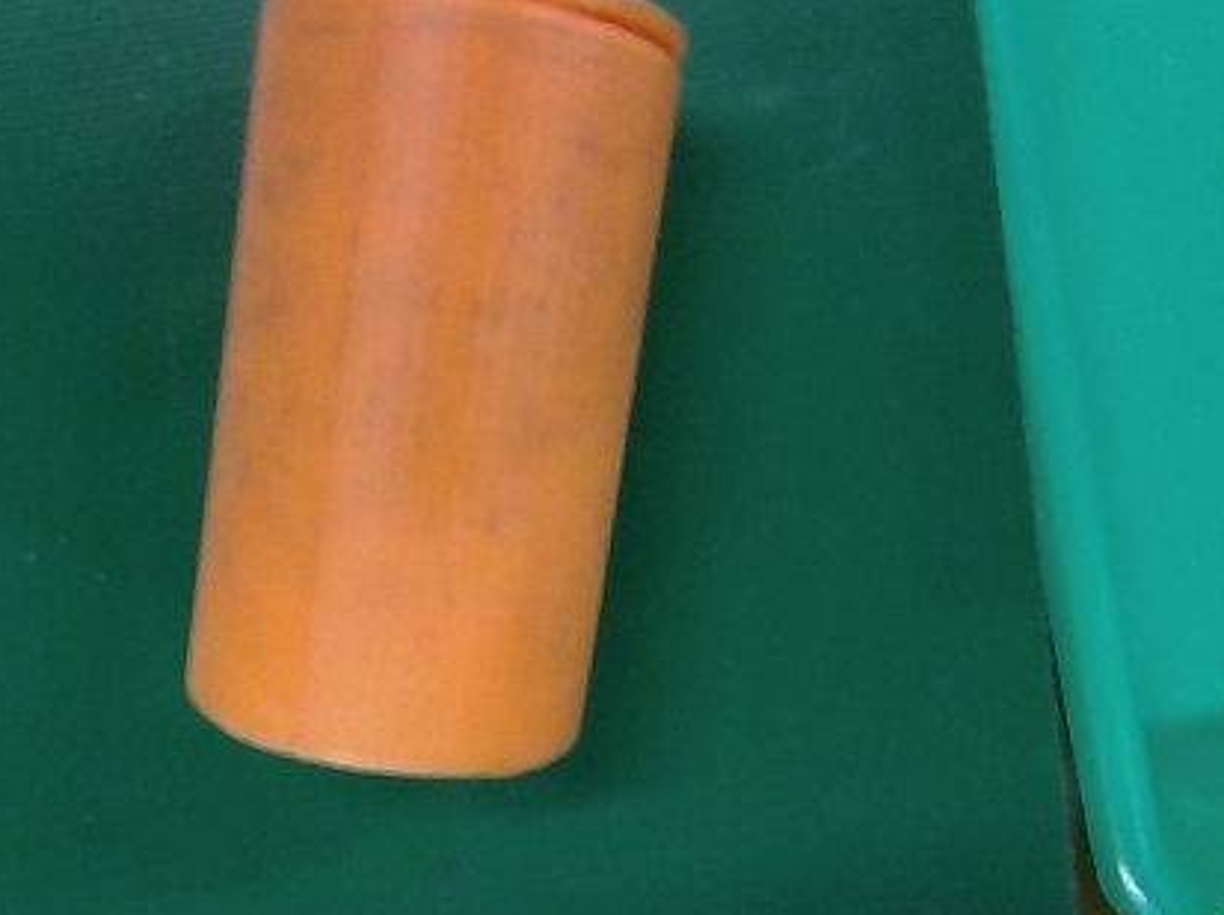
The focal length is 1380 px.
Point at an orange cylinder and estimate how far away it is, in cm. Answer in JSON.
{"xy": [460, 125], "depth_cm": 13.2}
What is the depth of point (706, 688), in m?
0.178
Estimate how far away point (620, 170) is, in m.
0.141
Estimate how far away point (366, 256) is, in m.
0.134
